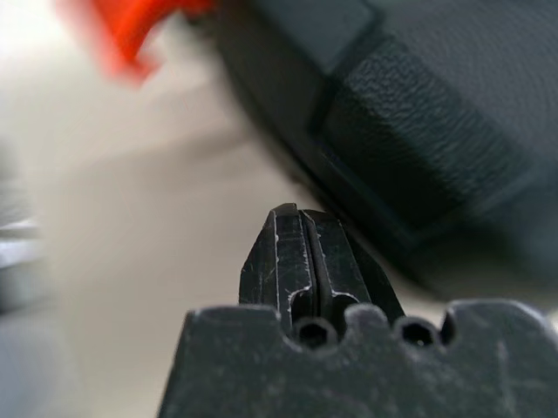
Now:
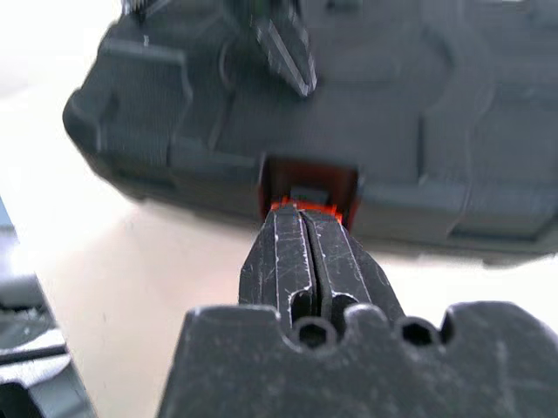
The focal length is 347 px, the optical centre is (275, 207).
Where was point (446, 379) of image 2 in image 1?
on the gripper
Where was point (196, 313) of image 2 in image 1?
on the gripper
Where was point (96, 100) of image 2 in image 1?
out of view
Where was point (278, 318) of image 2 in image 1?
on the gripper
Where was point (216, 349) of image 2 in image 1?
on the gripper
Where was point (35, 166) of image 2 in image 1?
out of view
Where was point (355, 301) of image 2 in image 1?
on the gripper
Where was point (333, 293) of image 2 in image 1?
on the gripper
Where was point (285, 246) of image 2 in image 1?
on the gripper
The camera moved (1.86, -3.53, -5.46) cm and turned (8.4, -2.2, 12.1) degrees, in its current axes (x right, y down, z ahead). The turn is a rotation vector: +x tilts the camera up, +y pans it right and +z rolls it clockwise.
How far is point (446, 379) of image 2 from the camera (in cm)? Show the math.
Same point in image 1: it moves with the camera, so can't triangulate
Depth by eye ≈ 4.0 cm
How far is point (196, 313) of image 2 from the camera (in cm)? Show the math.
Same point in image 1: it moves with the camera, so can't triangulate
Depth by eye ≈ 5.1 cm
